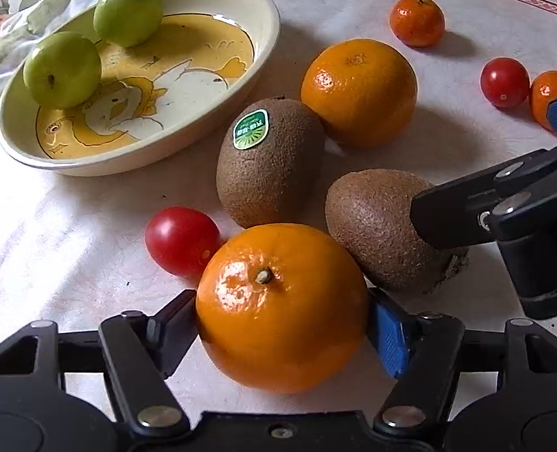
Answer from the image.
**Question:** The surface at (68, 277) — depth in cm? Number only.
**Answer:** 19.2

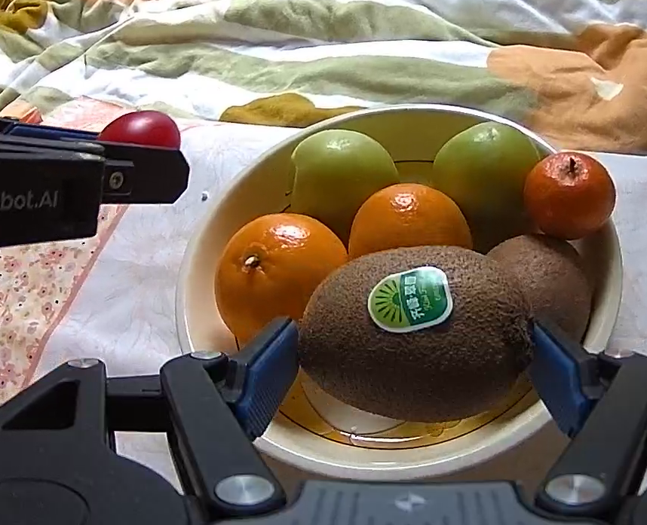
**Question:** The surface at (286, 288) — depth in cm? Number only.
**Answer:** 22.4

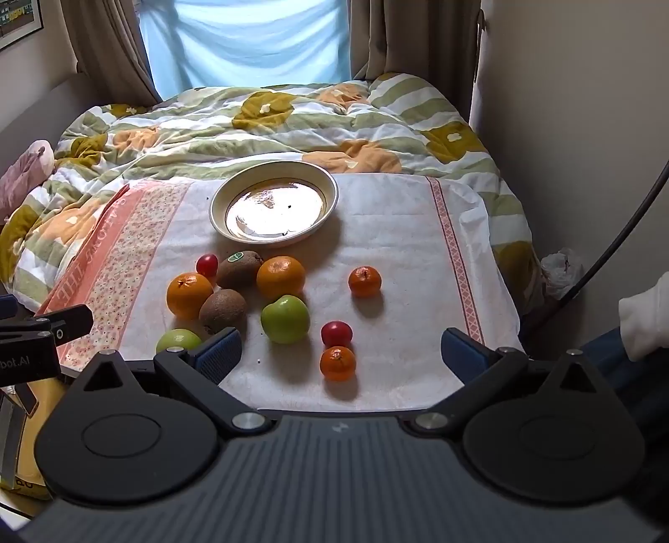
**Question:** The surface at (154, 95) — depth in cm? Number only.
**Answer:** 136.8

